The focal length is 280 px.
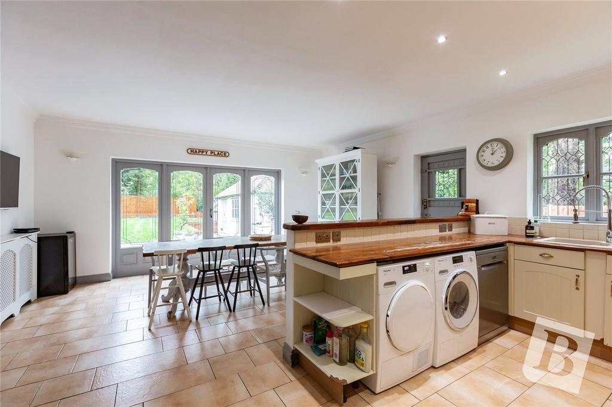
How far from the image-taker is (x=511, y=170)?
10.9ft

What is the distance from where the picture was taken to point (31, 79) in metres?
2.79

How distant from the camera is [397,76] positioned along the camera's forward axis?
9.03 feet

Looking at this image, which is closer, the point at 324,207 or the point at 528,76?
the point at 528,76

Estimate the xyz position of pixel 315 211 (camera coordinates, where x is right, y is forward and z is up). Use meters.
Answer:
(0.22, 6.55, -0.19)

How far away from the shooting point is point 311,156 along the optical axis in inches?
251

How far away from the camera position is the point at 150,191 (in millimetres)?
4969

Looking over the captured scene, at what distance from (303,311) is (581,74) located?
11.3 feet

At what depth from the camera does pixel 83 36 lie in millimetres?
2062

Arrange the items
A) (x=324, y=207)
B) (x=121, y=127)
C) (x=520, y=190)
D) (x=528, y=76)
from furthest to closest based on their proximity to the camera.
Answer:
(x=324, y=207) → (x=121, y=127) → (x=520, y=190) → (x=528, y=76)

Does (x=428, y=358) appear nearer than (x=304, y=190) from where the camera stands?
Yes

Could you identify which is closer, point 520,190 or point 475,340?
point 475,340

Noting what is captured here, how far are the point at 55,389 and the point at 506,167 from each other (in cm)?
464

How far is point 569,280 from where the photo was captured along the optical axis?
91.0 inches

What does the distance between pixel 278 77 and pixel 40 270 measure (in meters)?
3.93

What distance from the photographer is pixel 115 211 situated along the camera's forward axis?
4730 millimetres

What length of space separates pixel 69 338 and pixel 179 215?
285 cm

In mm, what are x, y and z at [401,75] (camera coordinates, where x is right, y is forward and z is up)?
(934, 2740, 1256)

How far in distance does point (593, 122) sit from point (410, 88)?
1795 mm

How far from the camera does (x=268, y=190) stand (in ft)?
20.0

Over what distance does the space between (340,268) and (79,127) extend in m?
4.76

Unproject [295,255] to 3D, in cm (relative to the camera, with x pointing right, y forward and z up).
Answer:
(-8, 208, -38)

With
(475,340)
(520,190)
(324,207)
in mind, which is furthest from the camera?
(324,207)
